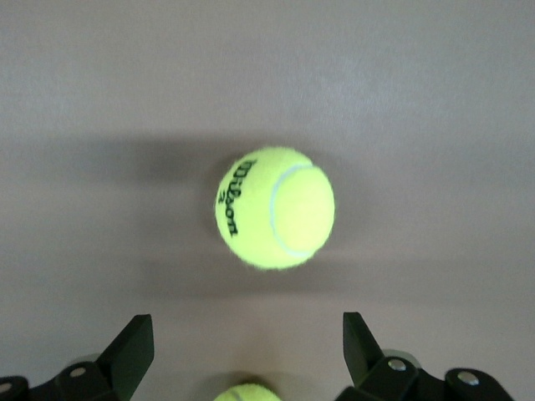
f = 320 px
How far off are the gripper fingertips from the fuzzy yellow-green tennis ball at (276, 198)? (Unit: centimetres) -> Around 6.4cm to the fuzzy yellow-green tennis ball at (276, 198).
